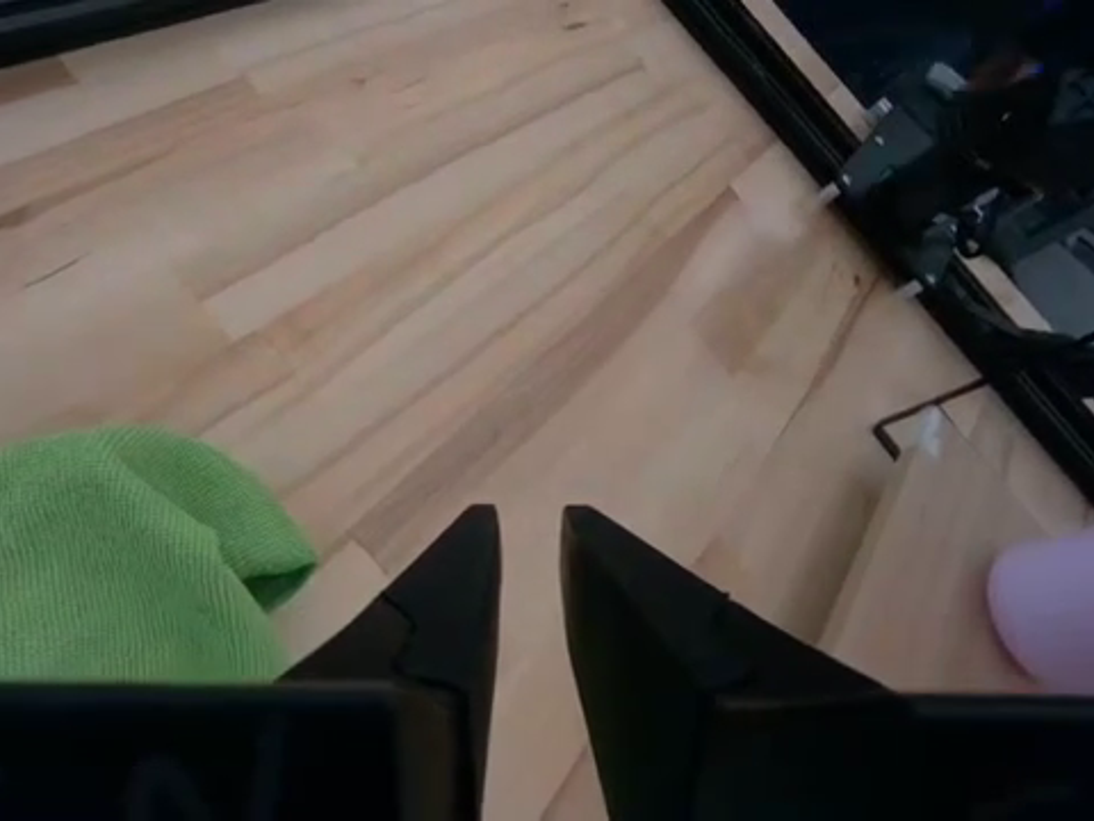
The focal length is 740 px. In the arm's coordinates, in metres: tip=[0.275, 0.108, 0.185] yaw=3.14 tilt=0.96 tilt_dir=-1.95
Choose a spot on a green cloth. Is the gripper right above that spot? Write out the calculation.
Green cloth: at (78, 557)
Going straight down, the gripper lands at: (234, 716)
Gap right in the picture ≈ -0.062 m
Gap up in the picture ≈ 0.035 m
Picture right, in the arm's axes = (cos(yaw), sin(yaw)) = (cos(3.14), sin(3.14)) = (-1.000, 0.002)
Picture up, in the arm's axes = (-sin(yaw), cos(yaw)) = (-0.002, -1.000)
Move = gap right × picture right + gap up × picture up = -0.062 × (-1.000, 0.002) + 0.035 × (-0.002, -1.000) = (0.062, -0.035) m
New position = tip + move = (0.275, 0.108) + (0.062, -0.035) = (0.337, 0.073) m
Length of the move = √(0.062² + (-0.035)²) = 0.071 m
Lined up (within 0.02 m)? 0.071 ≥ 0.02, so no
